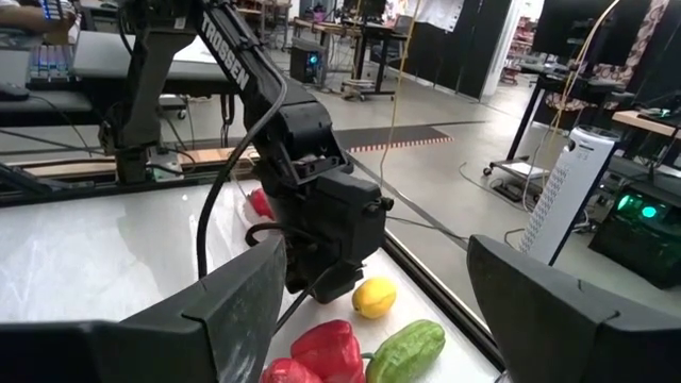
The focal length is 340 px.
Is the red pepper at pixel (325, 349) inside 0.6 m of the manipulator's finger tips? Answer yes or no.
=> yes
Does the green cucumber lie on the left-hand or right-hand side of the gripper?
=> right
How much space is there between your fingertips and the lemon in m? Digits only.
=> 0.377
How far forward along the tool axis does the green cucumber sit relative to the gripper's fingertips in m? Digits only.
=> 0.210
